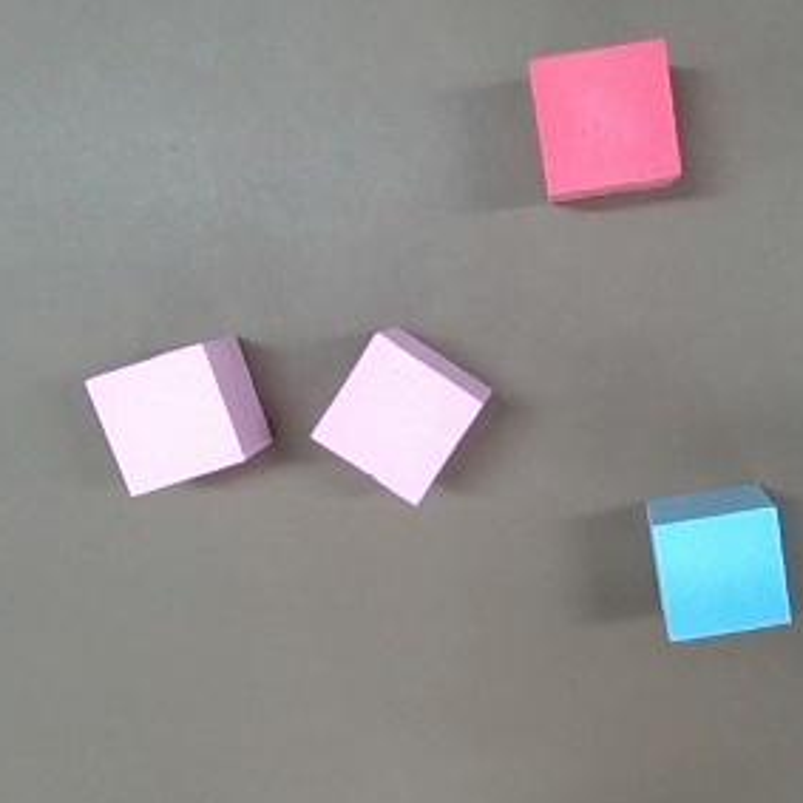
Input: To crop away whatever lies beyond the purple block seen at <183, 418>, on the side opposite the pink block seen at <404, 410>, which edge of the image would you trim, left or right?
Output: left
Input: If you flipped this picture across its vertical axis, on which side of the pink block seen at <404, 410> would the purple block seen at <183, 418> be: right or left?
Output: right
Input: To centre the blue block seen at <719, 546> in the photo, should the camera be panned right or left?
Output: right
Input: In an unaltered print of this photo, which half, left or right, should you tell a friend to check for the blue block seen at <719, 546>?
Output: right
